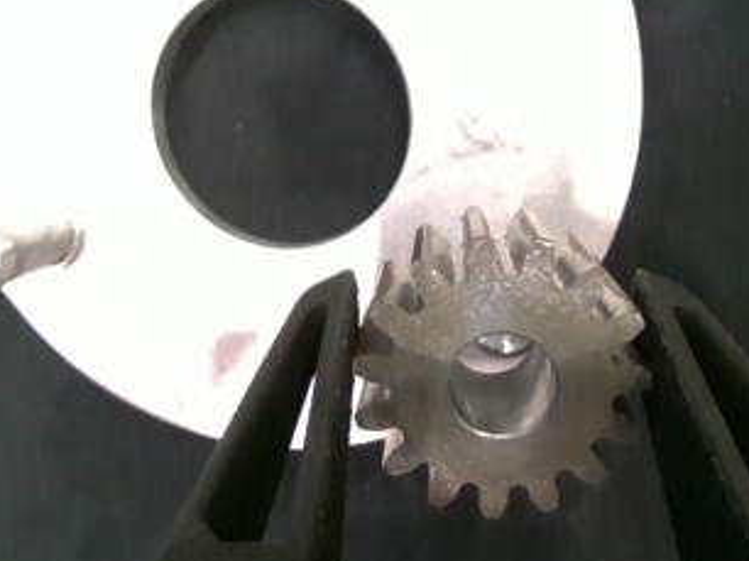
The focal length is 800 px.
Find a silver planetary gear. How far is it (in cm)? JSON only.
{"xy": [500, 383], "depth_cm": 11.9}
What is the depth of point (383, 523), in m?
0.186
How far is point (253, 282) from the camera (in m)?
0.162
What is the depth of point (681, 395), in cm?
9.4
